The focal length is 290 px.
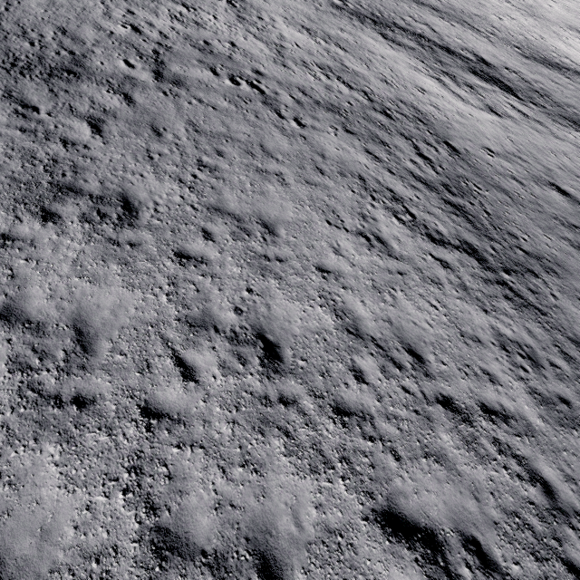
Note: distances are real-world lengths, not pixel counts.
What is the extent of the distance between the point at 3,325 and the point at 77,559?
4.70 meters

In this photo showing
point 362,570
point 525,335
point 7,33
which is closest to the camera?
point 362,570

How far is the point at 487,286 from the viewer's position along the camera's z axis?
10.3 meters

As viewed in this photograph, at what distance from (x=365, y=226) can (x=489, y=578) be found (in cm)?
942

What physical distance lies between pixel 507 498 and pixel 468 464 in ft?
3.26

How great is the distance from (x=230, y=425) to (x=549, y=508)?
747 centimetres

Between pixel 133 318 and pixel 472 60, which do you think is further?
pixel 472 60

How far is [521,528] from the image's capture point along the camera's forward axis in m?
6.23

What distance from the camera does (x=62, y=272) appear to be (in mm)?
7070

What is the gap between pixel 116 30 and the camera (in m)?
14.1

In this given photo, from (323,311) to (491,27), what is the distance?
1964 inches

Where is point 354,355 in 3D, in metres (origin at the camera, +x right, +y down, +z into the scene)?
(1.71, 1.73, 7.65)

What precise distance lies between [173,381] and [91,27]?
690 inches

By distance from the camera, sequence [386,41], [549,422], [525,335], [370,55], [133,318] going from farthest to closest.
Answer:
[386,41] → [370,55] → [525,335] → [549,422] → [133,318]

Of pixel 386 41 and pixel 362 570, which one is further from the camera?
pixel 386 41

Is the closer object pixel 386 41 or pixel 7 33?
pixel 7 33

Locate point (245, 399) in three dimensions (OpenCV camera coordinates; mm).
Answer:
(-995, 2421, 6430)

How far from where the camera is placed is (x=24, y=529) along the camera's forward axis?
461 centimetres

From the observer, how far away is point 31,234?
7.41 metres

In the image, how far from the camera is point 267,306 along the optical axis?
7.86 metres

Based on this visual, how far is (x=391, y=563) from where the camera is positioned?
5406 millimetres

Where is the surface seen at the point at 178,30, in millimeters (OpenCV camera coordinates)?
(-6033, -13996, 15633)

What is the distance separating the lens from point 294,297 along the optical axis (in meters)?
8.22
